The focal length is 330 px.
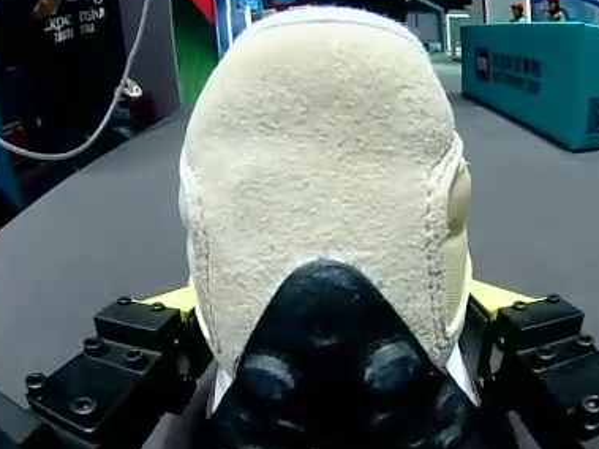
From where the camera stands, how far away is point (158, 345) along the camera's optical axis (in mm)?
74

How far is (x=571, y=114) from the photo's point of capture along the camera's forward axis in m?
0.25

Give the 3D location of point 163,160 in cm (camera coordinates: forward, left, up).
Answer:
(39.4, 17.3, 7.4)

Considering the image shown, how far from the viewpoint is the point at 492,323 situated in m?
0.08

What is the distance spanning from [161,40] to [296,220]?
5.03 metres

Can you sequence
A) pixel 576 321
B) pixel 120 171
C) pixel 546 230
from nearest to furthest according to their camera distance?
pixel 576 321 → pixel 546 230 → pixel 120 171

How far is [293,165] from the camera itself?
0.220 ft

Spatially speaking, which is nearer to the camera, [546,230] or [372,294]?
[372,294]

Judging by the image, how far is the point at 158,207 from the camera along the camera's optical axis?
0.27m

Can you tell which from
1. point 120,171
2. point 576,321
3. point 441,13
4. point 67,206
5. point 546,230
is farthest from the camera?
point 441,13

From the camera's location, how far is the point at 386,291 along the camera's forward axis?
67 mm

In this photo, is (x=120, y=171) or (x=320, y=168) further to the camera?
(x=120, y=171)

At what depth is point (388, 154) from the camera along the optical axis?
2.56 inches

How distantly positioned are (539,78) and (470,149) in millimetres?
142

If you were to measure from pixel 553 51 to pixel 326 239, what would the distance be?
37.8 cm

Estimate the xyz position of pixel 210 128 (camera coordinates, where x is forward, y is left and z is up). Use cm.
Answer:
(7.0, 2.0, 2.1)

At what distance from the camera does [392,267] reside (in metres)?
0.07

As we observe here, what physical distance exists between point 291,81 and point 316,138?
0.01 metres

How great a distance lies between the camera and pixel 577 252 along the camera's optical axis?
0.483 ft

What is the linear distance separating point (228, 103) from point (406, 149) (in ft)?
0.13

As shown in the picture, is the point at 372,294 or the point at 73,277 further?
the point at 73,277

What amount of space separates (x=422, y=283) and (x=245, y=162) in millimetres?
46

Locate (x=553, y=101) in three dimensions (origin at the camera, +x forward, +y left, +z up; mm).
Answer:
(278, -286, 127)
